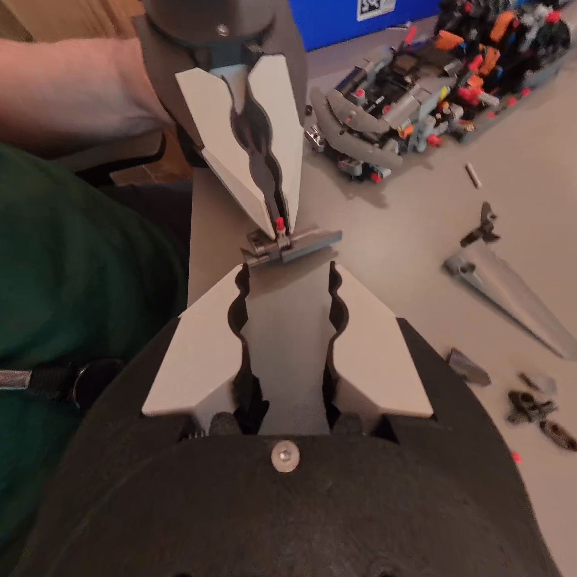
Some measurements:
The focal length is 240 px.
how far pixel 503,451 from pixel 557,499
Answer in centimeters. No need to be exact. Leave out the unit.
12
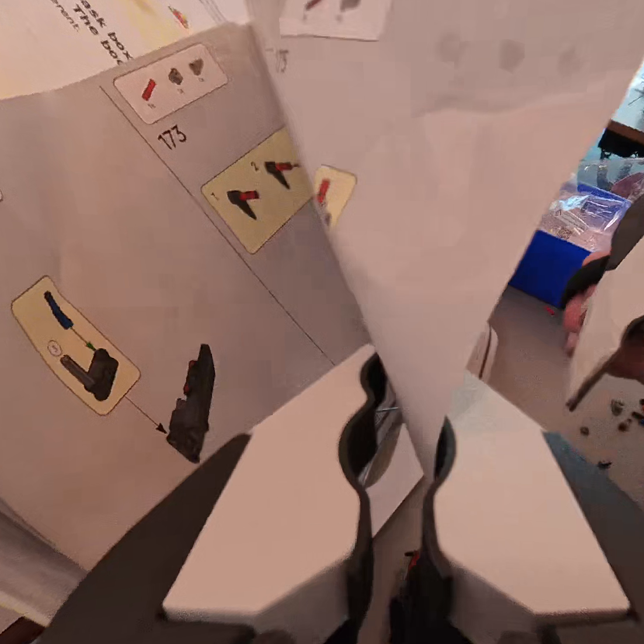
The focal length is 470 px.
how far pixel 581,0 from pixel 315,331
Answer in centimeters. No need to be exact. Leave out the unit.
17
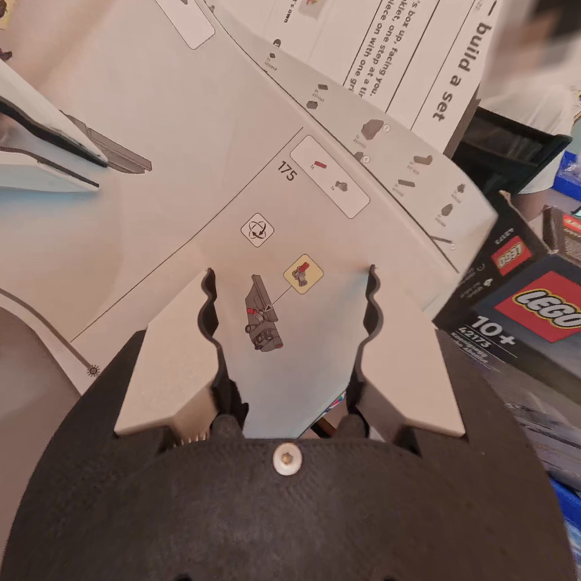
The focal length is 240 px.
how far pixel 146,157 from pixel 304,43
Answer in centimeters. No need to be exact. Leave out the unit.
11
